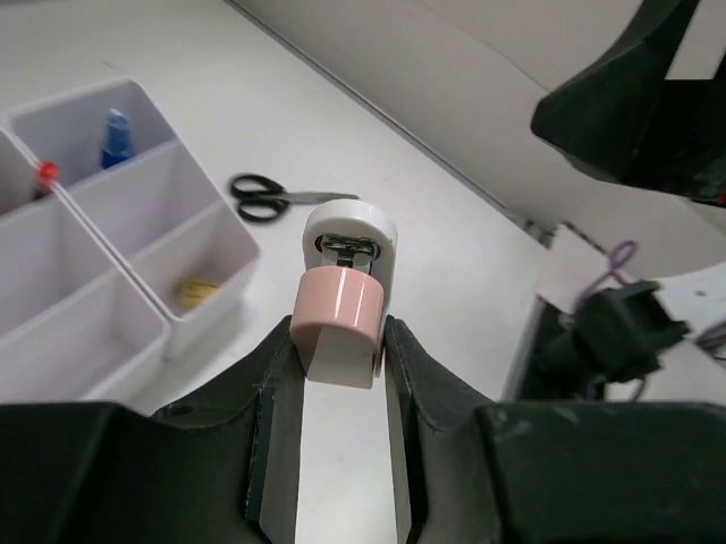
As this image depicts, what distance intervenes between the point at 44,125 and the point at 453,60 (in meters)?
0.557

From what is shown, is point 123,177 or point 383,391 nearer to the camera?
point 123,177

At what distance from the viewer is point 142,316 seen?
0.301 metres

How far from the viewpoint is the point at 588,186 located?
680 mm

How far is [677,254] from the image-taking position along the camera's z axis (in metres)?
0.684

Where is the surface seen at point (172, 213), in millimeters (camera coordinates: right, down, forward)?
(-167, -56, 383)

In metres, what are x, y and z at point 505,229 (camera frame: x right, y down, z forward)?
(0.205, -0.072, 0.655)

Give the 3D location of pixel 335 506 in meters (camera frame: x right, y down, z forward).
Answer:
(-0.024, 0.176, 0.341)

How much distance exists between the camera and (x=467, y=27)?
2.062 ft

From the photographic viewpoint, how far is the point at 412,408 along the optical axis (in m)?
0.076

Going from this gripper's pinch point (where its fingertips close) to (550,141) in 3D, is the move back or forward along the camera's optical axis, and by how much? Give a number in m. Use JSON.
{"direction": "forward", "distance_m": 0.023}

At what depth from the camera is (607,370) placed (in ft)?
1.383

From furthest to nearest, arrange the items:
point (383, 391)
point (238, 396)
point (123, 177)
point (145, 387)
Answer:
point (383, 391), point (145, 387), point (123, 177), point (238, 396)

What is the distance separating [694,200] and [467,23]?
1.786 ft

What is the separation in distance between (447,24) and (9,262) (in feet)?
2.014

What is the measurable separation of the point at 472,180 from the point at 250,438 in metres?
0.733

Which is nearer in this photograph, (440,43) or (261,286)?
(261,286)

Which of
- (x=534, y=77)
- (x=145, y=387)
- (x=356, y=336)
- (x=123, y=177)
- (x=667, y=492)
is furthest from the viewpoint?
(x=534, y=77)

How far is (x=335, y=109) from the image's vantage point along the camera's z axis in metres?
0.644

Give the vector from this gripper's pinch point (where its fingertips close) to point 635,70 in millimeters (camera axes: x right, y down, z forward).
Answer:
(118, -103, 33)

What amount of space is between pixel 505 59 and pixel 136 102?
1.685ft

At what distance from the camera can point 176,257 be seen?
0.338 m

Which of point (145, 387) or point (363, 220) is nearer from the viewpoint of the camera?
point (363, 220)

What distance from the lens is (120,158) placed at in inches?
12.05

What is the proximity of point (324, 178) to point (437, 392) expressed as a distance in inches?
19.34

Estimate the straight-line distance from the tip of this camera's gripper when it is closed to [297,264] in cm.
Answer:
31.6

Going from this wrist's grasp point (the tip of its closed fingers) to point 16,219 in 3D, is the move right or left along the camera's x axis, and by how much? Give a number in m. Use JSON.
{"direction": "left", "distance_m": 0.193}
